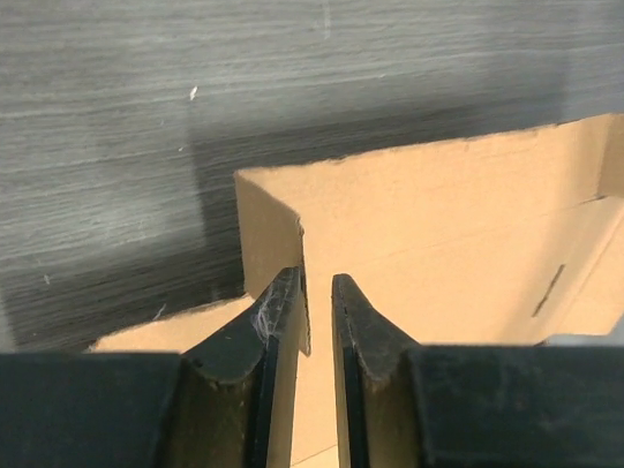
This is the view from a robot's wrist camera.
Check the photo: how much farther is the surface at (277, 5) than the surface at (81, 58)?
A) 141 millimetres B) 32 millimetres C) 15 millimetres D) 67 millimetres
B
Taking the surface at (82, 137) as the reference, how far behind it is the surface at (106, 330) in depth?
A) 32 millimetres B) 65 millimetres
A
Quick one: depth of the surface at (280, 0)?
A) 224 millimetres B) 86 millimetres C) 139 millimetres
A
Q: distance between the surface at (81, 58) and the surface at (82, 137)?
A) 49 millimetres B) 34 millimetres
B
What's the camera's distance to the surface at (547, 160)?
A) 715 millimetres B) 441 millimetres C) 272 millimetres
C
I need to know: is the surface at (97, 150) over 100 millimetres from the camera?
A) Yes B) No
A
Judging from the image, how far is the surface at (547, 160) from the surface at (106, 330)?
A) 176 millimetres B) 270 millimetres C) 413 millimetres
B
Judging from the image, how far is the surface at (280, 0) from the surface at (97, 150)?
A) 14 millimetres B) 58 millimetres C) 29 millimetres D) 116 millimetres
D
